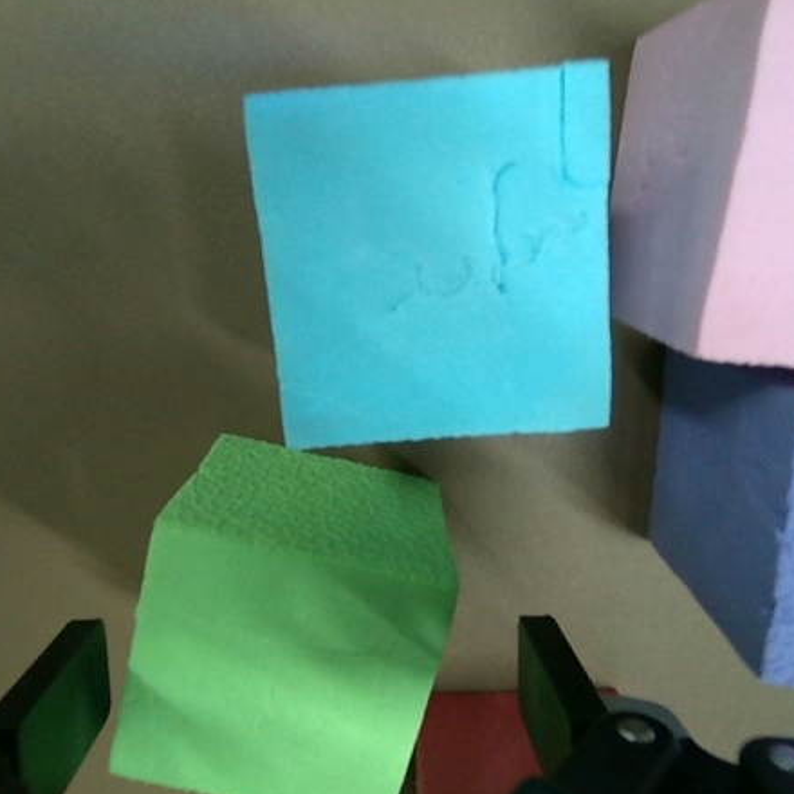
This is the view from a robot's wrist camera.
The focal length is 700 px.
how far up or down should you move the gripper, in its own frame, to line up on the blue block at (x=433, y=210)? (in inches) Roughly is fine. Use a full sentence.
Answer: Looking through the wrist camera, the vertical separation between the gripper's forward line and the blue block at (x=433, y=210) is 4 inches up.
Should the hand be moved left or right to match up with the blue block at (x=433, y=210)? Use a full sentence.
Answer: To grasp the blue block at (x=433, y=210), the jaws have to slide right.
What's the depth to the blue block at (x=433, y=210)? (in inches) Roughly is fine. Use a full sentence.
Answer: Measured from the camera, the blue block at (x=433, y=210) is 5 inches away.
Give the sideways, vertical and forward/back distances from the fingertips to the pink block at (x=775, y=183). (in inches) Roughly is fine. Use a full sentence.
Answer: To bring the fingertips to the pink block at (x=775, y=183), the gripper must move 3 inches right, 4 inches up and 2 inches back.
